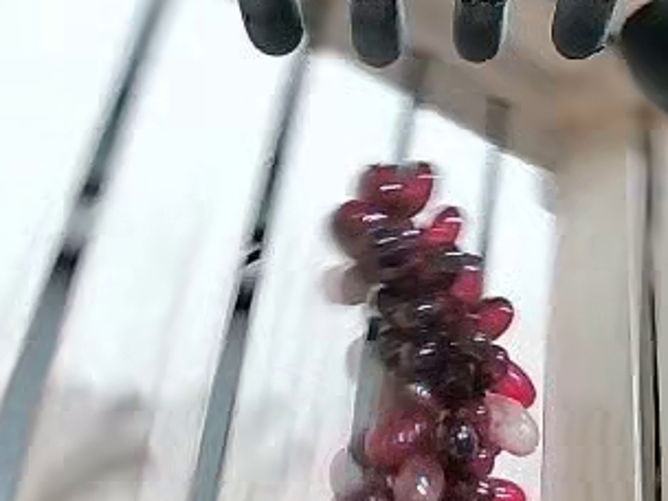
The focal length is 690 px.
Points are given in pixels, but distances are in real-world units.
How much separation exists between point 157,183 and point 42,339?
7.0cm

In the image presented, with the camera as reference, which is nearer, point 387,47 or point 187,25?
point 387,47

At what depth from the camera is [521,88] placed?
0.41 m

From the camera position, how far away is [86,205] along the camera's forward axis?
27.3 cm

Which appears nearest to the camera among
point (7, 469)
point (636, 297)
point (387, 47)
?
point (387, 47)

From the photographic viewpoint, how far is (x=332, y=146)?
330 mm

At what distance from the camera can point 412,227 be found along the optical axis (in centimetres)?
33.7

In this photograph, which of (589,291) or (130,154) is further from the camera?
(589,291)

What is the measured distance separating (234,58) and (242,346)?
126mm

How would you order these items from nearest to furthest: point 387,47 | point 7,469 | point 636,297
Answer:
point 387,47, point 7,469, point 636,297

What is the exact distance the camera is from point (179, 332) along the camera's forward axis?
0.29 m

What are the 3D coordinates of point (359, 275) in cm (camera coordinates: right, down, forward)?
(1.2, 1.2, 33.1)

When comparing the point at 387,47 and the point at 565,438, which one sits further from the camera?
the point at 565,438

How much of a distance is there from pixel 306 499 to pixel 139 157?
162 mm

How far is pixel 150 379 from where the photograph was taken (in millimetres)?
282

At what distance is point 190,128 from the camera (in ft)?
0.97

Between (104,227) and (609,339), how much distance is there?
0.29 m

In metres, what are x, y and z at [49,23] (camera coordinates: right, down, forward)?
(-0.106, -0.086, 0.271)

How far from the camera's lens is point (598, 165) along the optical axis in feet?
1.43

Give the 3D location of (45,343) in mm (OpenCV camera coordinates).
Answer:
(-101, 33, 264)

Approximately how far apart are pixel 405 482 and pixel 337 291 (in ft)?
0.30

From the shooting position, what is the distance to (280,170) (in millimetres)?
315

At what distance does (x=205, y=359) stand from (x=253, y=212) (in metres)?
0.07
